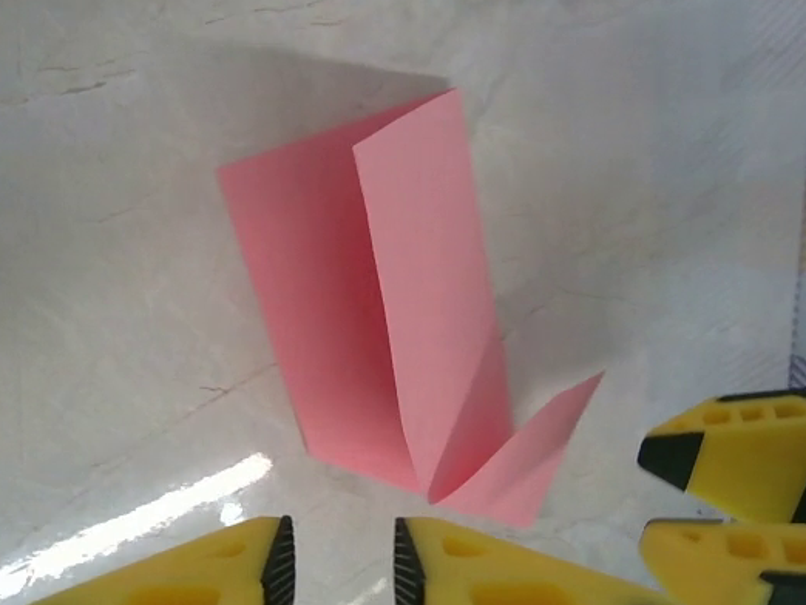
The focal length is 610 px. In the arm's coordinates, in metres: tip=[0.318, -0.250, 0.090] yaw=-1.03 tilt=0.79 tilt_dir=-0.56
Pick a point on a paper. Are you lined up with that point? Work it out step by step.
Paper: at (371, 309)
Where the gripper would land if lowered vertically: (139, 435)
Offset right in the image ~ 0.078 m
Offset up in the image ~ 0.024 m
Image right, in the arm's axes = (cos(yaw), sin(yaw)) = (cos(-1.03), sin(-1.03)) = (0.515, -0.857)
Image up, in the arm's axes = (-sin(yaw), cos(yaw)) = (0.857, 0.515)
Move = offset right * image right + offset up * image up = 0.078 * (0.515, -0.857) + 0.024 * (0.857, 0.515) = (0.061, -0.054) m
Target = tip + move = (0.318, -0.250) + (0.061, -0.054) = (0.379, -0.304) m
Length of the move = sqrt(0.061**2 + (-0.054)**2) = 0.081 m
Lined up (within 0.02 m)? 0.081 >= 0.02, so no
